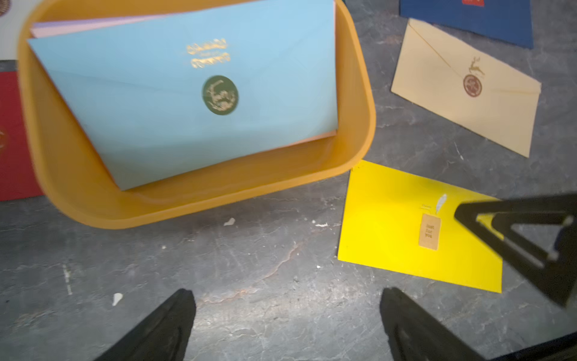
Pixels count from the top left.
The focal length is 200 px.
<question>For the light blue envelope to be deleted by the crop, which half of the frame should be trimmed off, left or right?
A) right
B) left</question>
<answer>B</answer>
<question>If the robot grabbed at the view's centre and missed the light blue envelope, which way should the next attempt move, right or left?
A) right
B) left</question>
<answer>B</answer>
